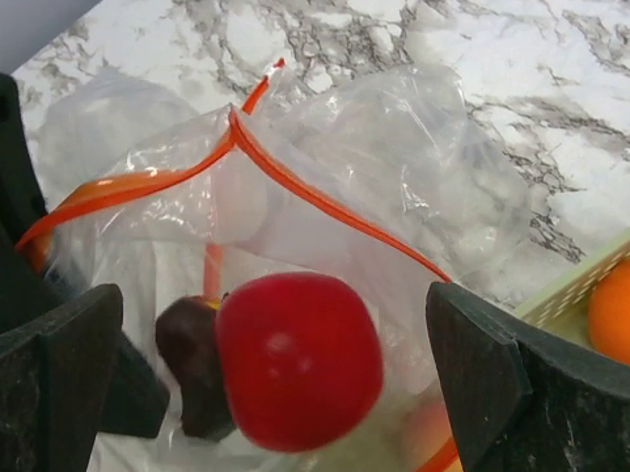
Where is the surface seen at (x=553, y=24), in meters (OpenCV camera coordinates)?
(0.193, -0.172, 0.419)

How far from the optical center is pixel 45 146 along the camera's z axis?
49.2 centimetres

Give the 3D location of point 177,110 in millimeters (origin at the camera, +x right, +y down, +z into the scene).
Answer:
(-127, -116, 470)

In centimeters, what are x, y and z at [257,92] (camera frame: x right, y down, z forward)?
(-5.1, -12.6, 45.1)

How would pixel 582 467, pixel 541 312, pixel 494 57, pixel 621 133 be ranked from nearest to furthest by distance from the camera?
pixel 582 467 → pixel 541 312 → pixel 621 133 → pixel 494 57

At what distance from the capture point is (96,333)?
12.7cm

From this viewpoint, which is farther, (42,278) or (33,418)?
(42,278)

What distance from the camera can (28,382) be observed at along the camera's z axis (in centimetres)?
9.4

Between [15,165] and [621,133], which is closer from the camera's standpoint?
[15,165]

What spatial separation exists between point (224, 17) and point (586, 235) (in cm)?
38.4

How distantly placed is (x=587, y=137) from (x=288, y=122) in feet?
0.744

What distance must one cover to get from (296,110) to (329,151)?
56 millimetres

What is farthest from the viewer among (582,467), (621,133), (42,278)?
(621,133)

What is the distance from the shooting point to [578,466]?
74 mm

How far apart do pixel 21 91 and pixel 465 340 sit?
0.579 metres

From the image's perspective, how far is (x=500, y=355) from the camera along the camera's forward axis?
9.9 centimetres

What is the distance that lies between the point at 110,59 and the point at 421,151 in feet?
1.122

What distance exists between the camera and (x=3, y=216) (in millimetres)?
147

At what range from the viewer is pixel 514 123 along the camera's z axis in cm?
39.3

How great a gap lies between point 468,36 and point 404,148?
0.395ft

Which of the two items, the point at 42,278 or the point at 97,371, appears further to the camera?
the point at 42,278

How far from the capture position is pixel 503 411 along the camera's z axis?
0.322ft

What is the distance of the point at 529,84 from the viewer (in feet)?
1.321
